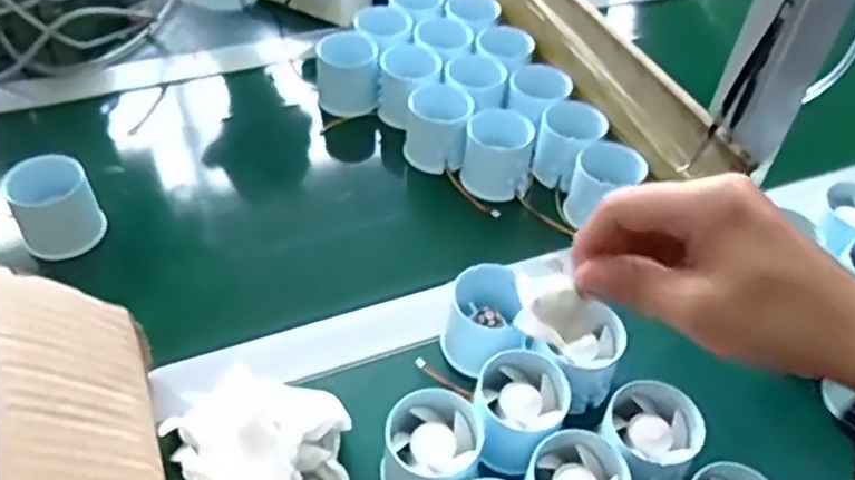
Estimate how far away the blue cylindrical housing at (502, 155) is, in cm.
57.8
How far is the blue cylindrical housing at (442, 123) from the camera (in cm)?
59.9
